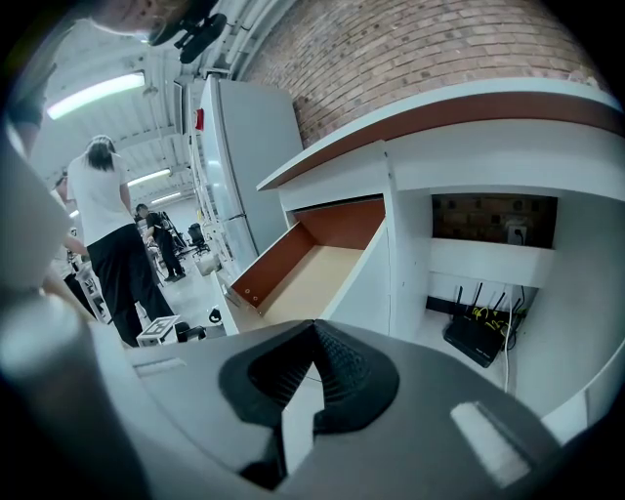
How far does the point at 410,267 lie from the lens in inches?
11.34

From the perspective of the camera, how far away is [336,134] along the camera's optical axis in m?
0.156

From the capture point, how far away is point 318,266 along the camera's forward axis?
409mm

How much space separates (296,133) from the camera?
819 millimetres

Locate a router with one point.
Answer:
(474, 336)

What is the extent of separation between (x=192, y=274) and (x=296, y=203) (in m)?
3.134

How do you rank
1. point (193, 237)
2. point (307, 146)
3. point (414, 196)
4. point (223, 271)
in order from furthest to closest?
1. point (193, 237)
2. point (223, 271)
3. point (307, 146)
4. point (414, 196)

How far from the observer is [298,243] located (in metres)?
0.444

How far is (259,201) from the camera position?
713mm

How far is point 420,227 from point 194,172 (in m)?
2.176

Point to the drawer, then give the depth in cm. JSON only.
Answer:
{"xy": [313, 270], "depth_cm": 40.3}

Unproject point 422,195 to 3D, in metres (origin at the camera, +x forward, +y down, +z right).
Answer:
(0.341, -0.138, 0.297)

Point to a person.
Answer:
[106,234]

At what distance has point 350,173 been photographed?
0.750ft

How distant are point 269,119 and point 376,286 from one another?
991mm

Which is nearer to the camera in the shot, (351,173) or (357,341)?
(357,341)

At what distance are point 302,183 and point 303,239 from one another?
7.07 inches

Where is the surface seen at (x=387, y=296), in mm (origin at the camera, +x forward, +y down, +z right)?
(248, 94, 134)

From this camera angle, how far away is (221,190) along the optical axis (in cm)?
70.1
